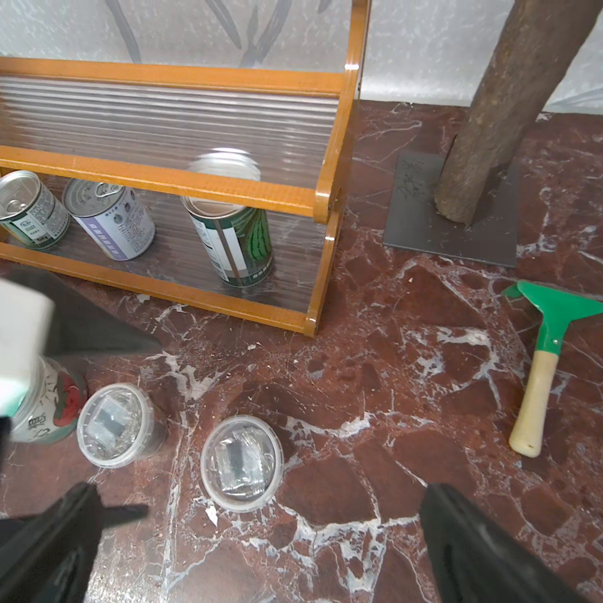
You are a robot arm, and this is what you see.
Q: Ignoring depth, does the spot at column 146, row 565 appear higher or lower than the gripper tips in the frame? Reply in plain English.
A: In the frame, the spot at column 146, row 565 appears lower than the gripper tips.
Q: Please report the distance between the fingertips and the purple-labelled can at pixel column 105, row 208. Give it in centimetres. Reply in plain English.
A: The distance separating the purple-labelled can at pixel column 105, row 208 from the fingertips is 35.7 cm.
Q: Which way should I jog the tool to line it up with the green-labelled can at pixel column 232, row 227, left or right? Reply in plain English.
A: To center on the green-labelled can at pixel column 232, row 227, the arm must translate left.
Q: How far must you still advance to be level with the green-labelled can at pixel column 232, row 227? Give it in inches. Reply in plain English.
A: The forward offset of the green-labelled can at pixel column 232, row 227 from the gripper's fingertips along the gripper's axis is 9.4 in.
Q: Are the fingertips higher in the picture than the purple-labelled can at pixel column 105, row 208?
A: No.
